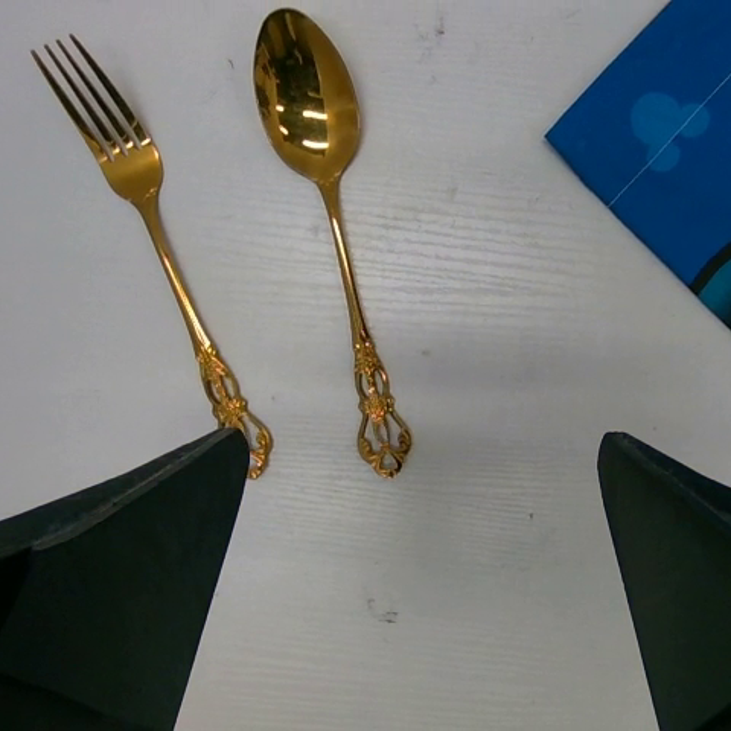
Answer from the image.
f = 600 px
Which direction, right or left, would the gold spoon at (303, 84) travel in this view if relocated farther from the gripper on the same side? Left.
Would denying that the gold fork at (127, 156) is to the right of the gold spoon at (303, 84) be a mistake? No.
